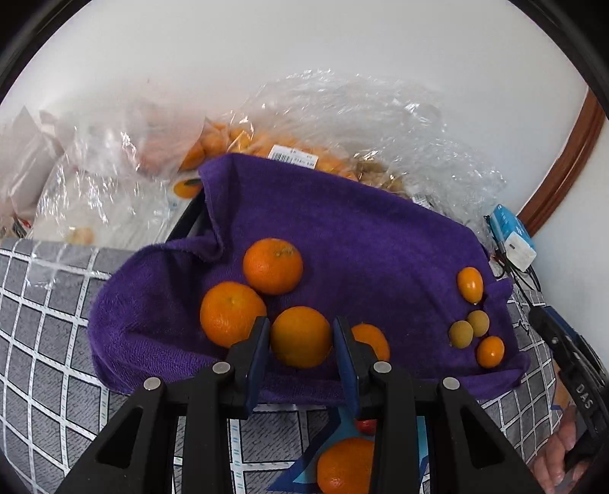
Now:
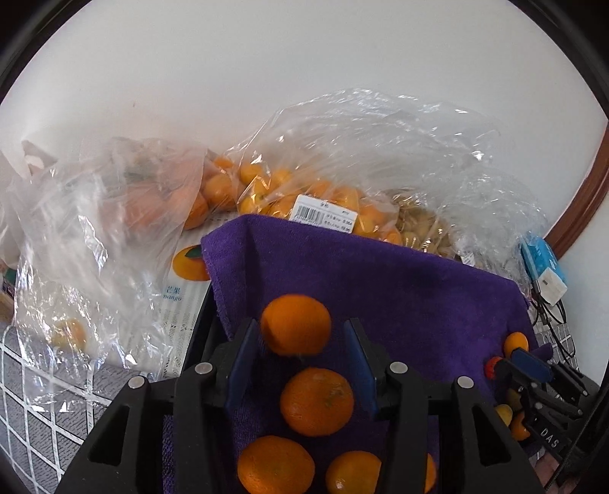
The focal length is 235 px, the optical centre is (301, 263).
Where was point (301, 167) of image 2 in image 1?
[277, 126]
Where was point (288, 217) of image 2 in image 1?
[265, 159]
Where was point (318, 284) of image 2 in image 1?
[284, 202]
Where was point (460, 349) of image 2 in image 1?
[413, 267]
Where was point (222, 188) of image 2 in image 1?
[216, 142]
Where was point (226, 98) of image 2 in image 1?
[223, 78]
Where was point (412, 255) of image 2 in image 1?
[362, 186]
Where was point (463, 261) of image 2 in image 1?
[415, 202]
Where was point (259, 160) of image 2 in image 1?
[245, 120]
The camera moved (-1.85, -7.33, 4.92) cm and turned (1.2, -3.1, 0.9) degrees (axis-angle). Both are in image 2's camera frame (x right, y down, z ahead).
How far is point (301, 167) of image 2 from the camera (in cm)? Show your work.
Same point in image 1: (277, 126)
Lens distortion: too large to triangulate
Depth by eye ~ 21.2 cm
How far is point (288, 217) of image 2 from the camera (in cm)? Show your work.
Same point in image 1: (265, 159)
Lens distortion: too large to triangulate
Depth by eye ~ 20.1 cm
